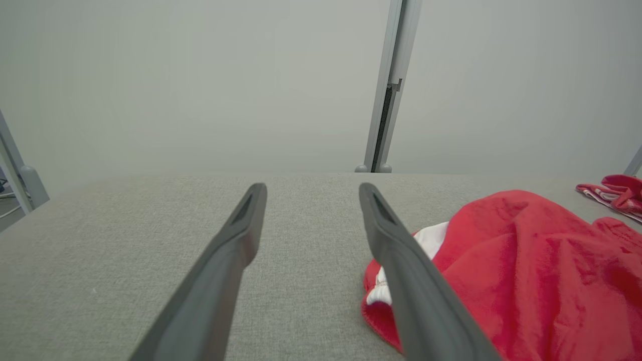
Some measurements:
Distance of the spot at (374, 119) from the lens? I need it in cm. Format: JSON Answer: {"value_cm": 75.2}
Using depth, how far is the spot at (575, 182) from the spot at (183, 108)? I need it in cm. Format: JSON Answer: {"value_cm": 96.9}
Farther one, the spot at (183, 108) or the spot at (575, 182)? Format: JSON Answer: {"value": "spot at (183, 108)"}
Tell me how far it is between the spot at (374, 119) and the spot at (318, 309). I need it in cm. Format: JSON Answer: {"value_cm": 65.5}
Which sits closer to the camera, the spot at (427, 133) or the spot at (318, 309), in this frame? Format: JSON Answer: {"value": "spot at (318, 309)"}
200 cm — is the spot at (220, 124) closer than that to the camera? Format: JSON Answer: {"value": true}
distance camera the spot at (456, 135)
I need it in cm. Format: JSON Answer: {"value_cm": 80.8}
